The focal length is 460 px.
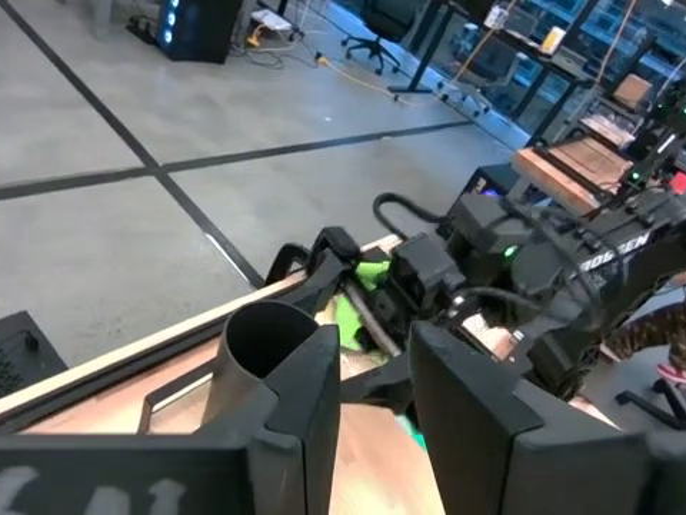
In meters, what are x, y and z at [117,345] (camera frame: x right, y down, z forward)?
(-0.727, 0.284, 1.466)

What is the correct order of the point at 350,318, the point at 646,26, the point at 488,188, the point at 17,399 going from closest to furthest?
the point at 350,318
the point at 17,399
the point at 488,188
the point at 646,26

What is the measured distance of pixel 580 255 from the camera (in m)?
0.470

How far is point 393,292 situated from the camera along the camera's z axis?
393 millimetres

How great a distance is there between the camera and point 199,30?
10.722 feet

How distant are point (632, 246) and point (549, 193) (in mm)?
1535

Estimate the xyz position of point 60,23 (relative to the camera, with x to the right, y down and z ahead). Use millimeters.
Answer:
(-1863, -1542, 2986)

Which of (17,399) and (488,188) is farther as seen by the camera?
(488,188)

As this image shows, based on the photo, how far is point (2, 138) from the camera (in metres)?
1.967

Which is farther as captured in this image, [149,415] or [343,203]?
[343,203]

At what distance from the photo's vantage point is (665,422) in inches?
91.94

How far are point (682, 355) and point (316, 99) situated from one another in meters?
2.995

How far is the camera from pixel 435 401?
86 millimetres

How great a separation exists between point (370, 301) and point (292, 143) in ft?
9.158

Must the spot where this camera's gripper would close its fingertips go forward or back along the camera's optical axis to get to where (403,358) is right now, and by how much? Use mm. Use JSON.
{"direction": "forward", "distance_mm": 246}

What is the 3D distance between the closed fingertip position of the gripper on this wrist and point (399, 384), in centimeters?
25.6

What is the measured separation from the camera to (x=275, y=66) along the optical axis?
13.101ft

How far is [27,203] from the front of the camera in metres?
1.759

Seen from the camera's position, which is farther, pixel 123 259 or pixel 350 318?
pixel 123 259

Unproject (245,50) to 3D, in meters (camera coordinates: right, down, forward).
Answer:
(-0.852, -1.793, 3.999)

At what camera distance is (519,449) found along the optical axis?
5.6cm

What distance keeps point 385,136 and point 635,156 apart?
6.098 feet

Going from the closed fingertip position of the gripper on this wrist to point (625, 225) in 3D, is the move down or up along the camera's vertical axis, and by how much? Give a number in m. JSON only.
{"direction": "up", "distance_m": 0.053}

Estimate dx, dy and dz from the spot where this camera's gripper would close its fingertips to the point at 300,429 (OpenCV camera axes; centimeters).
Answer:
(-1.2, 0.2, -5.1)

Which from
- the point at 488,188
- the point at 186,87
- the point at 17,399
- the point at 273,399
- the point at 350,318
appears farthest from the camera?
the point at 186,87

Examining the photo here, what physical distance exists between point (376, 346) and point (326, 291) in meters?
0.075

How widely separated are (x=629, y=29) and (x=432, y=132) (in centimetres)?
173.0
